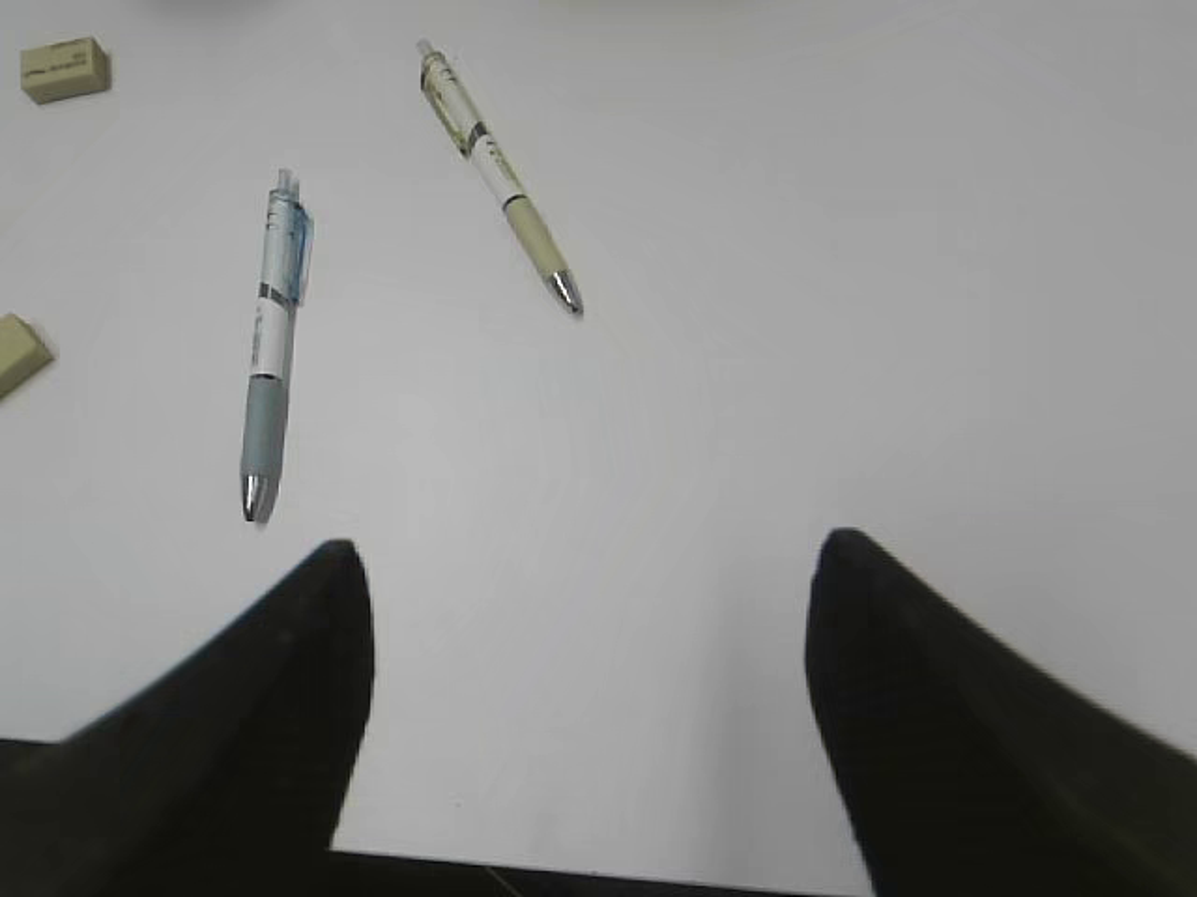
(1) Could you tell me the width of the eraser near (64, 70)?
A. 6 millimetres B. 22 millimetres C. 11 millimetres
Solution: B. 22 millimetres
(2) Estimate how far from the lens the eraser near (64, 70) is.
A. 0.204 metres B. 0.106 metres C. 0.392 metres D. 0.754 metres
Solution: C. 0.392 metres
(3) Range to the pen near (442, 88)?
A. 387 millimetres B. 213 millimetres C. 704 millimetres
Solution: A. 387 millimetres
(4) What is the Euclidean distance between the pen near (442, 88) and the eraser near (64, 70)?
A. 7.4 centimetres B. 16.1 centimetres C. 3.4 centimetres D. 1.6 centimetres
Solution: B. 16.1 centimetres
